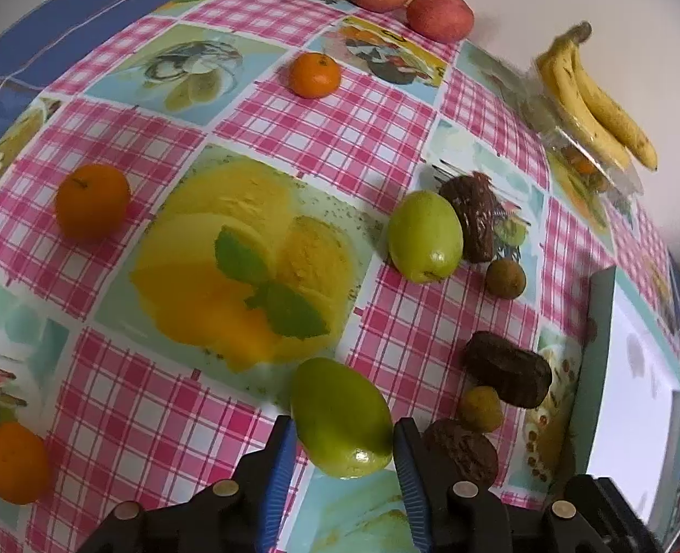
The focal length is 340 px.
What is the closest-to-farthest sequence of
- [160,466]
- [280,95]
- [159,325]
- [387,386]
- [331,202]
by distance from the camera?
[160,466] < [159,325] < [387,386] < [331,202] < [280,95]

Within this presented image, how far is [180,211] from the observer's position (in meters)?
0.155

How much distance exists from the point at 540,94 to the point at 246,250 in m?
0.325

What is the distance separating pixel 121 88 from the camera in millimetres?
170

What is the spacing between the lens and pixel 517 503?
0.506ft

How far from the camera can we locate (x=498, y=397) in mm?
159

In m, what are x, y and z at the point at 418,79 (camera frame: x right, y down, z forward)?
(0.067, -0.177, 0.255)

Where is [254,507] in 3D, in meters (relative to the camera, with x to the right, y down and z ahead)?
(-0.019, 0.050, 0.060)

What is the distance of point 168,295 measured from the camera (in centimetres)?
13.9

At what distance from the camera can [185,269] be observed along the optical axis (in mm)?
146

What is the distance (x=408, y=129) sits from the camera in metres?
0.226

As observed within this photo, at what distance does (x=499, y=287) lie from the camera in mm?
184

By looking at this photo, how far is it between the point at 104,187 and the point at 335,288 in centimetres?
12.2

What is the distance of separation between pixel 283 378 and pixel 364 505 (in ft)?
0.236

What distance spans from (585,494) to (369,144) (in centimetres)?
23.3

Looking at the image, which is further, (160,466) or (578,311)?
(578,311)

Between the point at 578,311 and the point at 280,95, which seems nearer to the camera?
the point at 280,95

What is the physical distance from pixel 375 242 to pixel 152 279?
0.116 metres

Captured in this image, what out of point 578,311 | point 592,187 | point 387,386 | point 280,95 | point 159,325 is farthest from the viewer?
point 592,187

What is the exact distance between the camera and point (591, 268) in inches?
9.89

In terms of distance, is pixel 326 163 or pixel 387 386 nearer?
pixel 387 386

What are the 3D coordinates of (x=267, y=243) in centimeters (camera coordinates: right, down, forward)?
(-3.5, -1.7, 16.3)
